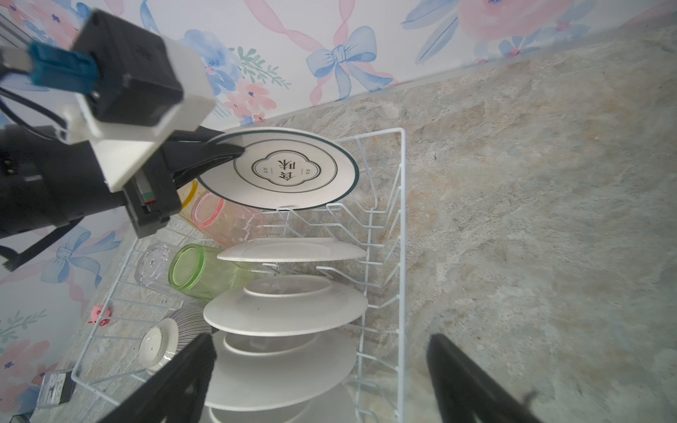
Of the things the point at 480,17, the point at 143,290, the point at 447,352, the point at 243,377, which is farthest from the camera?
the point at 143,290

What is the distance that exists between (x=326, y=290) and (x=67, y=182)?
212mm

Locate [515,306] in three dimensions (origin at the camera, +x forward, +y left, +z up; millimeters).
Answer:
(250, -207, -95)

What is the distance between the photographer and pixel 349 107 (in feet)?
1.628

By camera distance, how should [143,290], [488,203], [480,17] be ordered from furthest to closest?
[143,290] → [480,17] → [488,203]

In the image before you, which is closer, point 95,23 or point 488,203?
point 95,23

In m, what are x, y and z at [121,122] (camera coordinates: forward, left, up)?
(0.108, 0.090, 0.038)

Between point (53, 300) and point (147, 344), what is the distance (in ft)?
1.624

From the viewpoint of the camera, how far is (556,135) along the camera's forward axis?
30.6 centimetres

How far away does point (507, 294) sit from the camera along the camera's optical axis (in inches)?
10.13

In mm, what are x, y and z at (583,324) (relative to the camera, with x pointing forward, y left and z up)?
(225, -250, -101)

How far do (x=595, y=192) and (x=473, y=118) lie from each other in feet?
0.557

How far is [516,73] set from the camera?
0.367 m

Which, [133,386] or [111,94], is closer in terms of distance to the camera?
[111,94]

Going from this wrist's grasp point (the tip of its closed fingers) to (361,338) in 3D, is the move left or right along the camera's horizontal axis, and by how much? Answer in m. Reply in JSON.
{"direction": "right", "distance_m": 0.053}

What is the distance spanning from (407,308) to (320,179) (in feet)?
0.606

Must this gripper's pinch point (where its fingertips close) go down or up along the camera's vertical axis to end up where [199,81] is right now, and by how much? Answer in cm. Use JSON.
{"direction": "up", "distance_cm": 11.1}

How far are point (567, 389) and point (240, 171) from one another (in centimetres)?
37.1

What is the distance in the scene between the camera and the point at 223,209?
1.168ft

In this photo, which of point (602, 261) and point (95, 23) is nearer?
point (95, 23)

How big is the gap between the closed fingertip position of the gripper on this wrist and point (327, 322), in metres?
0.113

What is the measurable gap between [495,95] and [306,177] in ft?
1.076

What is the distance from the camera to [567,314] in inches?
9.14

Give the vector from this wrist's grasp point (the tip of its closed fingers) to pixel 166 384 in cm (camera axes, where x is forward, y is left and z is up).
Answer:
(-2.7, 4.3, 0.4)

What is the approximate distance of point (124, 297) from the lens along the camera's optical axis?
1.789ft

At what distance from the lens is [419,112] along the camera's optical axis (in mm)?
415

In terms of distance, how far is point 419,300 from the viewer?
29.2 centimetres
